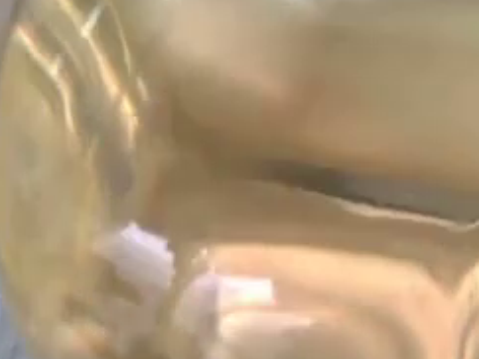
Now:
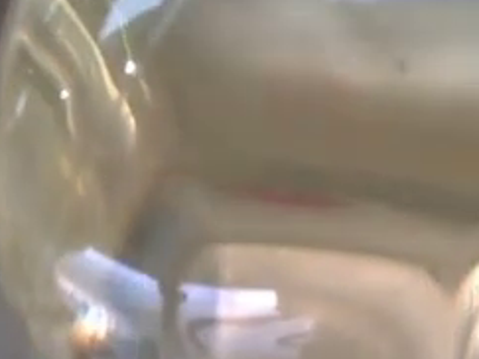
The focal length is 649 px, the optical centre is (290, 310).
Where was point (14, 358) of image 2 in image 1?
out of view
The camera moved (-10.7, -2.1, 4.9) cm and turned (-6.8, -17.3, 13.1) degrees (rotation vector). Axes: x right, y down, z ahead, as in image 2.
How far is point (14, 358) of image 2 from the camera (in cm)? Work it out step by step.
In image 1: out of view, so can't triangulate
Depth ~ 38.1 cm
